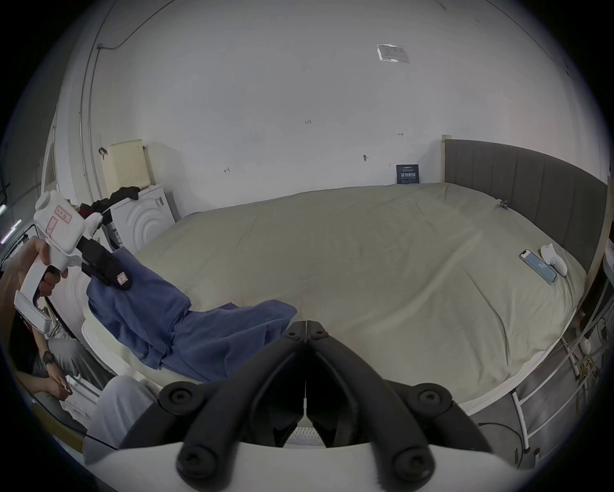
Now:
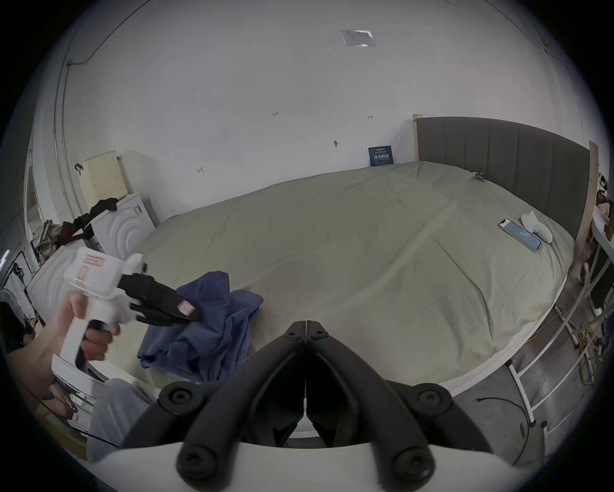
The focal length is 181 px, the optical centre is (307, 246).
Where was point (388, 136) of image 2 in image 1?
[416, 155]
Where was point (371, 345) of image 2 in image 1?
[403, 367]
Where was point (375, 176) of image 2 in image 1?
[404, 195]
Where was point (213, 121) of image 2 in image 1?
[244, 123]
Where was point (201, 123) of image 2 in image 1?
[232, 123]
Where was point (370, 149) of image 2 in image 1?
[398, 166]
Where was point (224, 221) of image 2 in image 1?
[249, 225]
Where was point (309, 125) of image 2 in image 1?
[339, 137]
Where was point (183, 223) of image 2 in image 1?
[205, 221]
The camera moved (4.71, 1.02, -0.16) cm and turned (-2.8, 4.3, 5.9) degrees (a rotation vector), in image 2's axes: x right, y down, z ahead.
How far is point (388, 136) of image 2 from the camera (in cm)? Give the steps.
In image 1: (416, 155)
Lens distortion: too large to triangulate
Depth ≈ 103.4 cm
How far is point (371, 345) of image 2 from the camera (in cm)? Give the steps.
In image 1: (403, 367)
Lens distortion: too large to triangulate
Depth ≈ 20.6 cm
